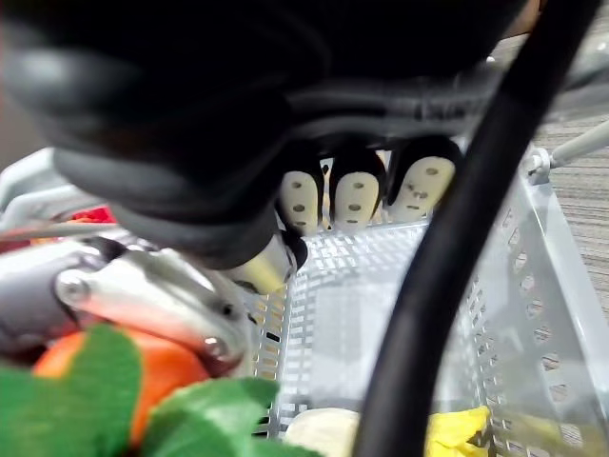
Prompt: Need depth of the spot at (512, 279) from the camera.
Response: 22.6 centimeters

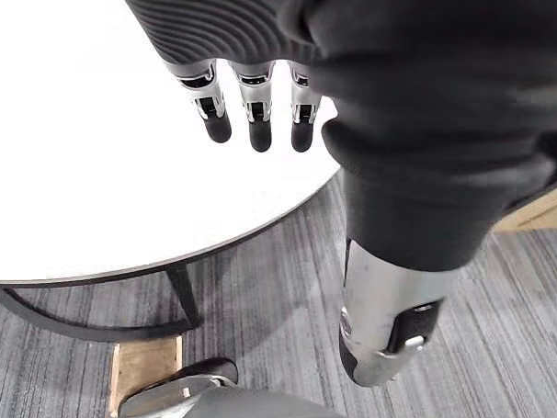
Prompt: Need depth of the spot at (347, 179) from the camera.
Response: 8.2 centimeters

